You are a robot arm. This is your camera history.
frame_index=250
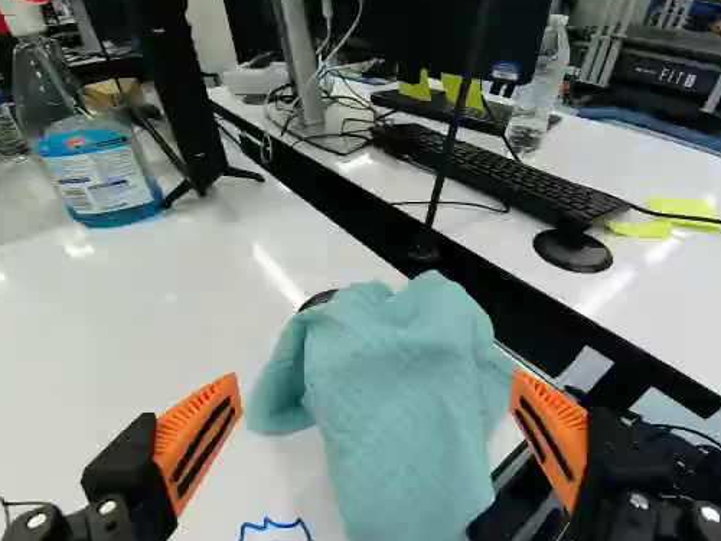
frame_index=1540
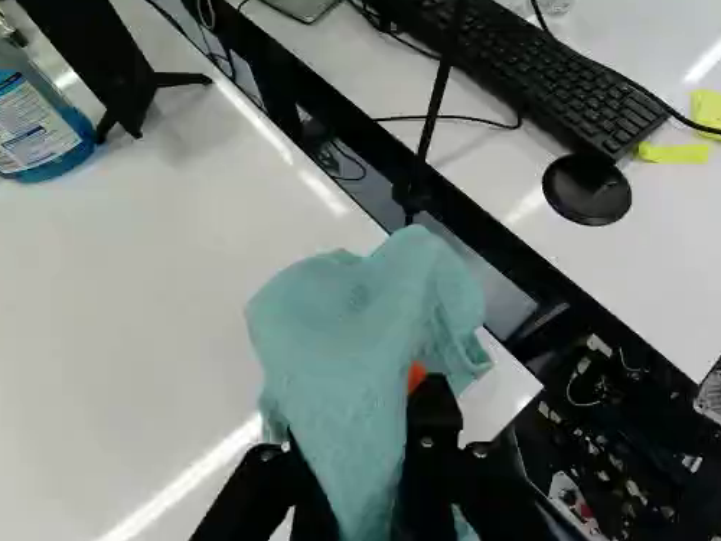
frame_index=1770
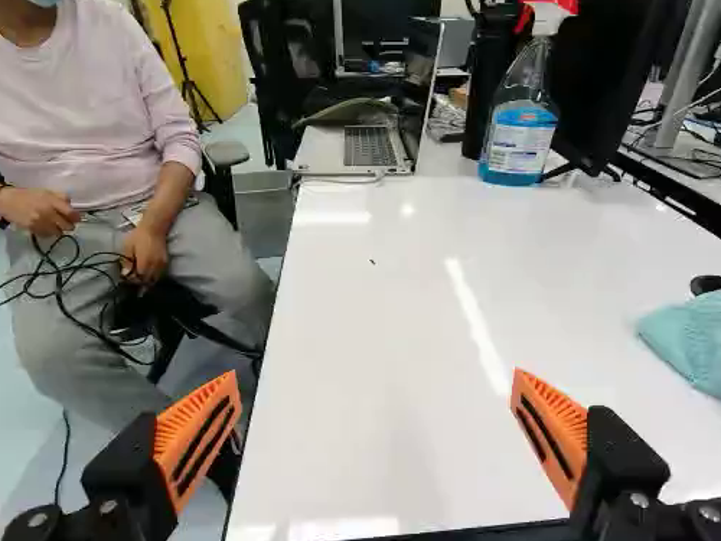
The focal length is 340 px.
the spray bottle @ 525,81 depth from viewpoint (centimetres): 53.3
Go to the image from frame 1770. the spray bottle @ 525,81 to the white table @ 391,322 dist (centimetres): 44.6
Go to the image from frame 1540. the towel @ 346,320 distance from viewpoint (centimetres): 14.4
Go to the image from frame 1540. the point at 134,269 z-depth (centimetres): 35.7
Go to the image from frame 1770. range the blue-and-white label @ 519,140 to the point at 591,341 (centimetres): 38.5
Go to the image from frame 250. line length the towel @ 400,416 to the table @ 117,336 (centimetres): 28.9
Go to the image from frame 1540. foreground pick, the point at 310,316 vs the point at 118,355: point at 310,316
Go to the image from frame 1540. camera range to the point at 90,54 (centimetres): 31.9
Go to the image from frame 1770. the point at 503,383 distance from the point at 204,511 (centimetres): 94.8
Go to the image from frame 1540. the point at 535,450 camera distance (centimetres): 81.7
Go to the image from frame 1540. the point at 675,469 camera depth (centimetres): 69.6
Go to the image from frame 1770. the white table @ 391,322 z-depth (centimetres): 33.2
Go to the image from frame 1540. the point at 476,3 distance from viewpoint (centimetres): 46.4
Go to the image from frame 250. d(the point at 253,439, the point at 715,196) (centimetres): 72.1
